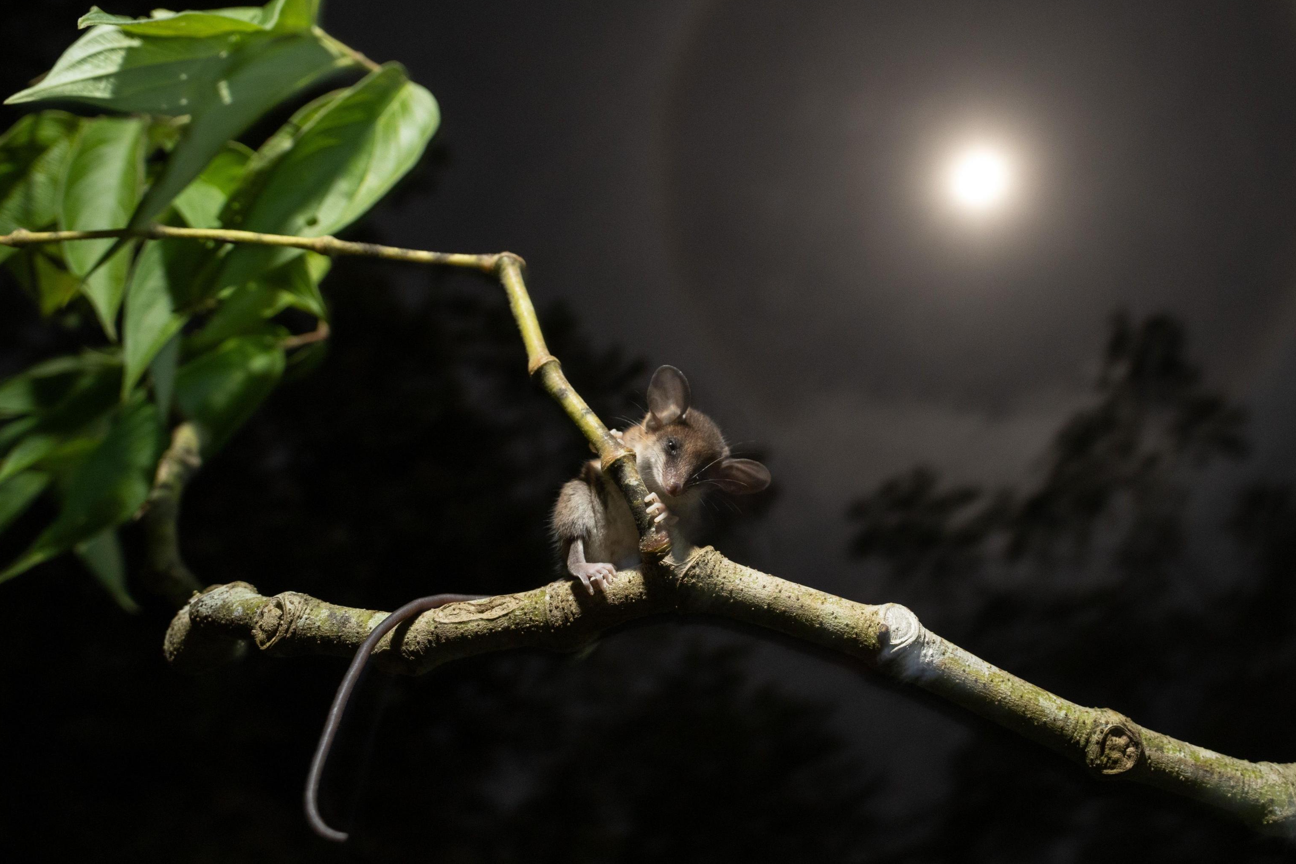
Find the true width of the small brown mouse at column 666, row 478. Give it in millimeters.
39 millimeters.

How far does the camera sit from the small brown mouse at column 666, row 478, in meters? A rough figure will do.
0.33 meters.

